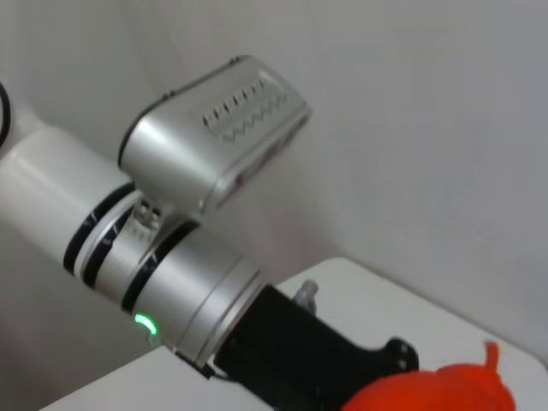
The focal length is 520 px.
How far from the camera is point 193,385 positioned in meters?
0.662

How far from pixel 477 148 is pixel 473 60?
0.283 feet

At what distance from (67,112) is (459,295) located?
977 millimetres

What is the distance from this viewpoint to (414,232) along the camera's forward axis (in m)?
0.648

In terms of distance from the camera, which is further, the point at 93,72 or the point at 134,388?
the point at 93,72

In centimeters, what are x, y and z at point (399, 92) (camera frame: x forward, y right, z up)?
(54.0, 12.4, 11.8)

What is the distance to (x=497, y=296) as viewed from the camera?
1.861 ft

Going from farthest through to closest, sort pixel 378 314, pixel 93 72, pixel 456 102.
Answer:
pixel 93 72
pixel 378 314
pixel 456 102

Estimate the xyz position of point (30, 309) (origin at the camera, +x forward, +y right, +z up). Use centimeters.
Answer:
(133.5, -63.6, -26.2)

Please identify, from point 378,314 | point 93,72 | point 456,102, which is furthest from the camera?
point 93,72

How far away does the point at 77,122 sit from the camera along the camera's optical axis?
1234 mm

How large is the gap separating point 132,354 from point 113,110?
2.432 ft

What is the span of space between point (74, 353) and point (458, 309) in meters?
1.172

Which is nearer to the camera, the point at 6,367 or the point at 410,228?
the point at 410,228

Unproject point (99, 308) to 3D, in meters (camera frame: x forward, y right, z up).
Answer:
(1.382, -0.476, -0.270)

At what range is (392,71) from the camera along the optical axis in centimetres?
53.2

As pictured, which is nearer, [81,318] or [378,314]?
[378,314]

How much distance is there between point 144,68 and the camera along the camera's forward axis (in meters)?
1.216

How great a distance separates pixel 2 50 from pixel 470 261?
3.384 ft

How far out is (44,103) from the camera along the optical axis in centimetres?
119.3

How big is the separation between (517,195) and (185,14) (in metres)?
0.645

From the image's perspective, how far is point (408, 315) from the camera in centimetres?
67.3

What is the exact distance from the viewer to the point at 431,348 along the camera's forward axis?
60.4 centimetres
